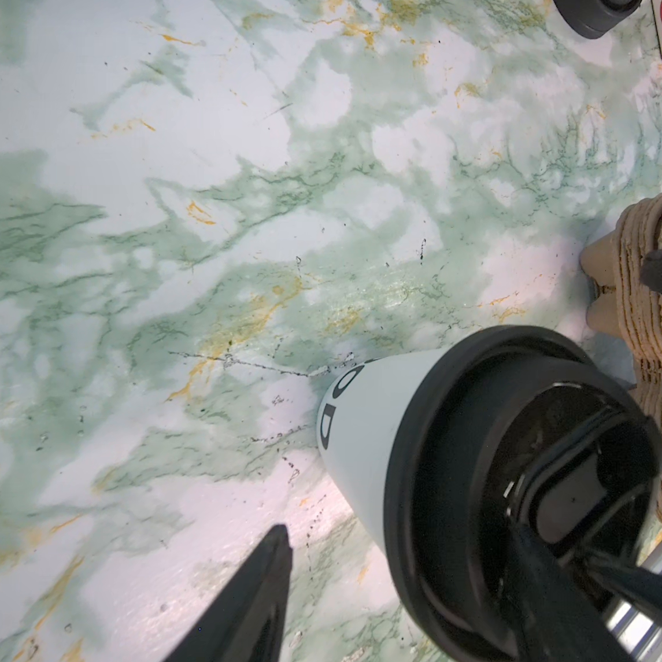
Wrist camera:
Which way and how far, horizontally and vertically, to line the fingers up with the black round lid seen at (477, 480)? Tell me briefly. 2.0 centimetres to the right and 1.8 centimetres up.
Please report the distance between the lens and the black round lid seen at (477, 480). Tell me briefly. 8.9 centimetres.
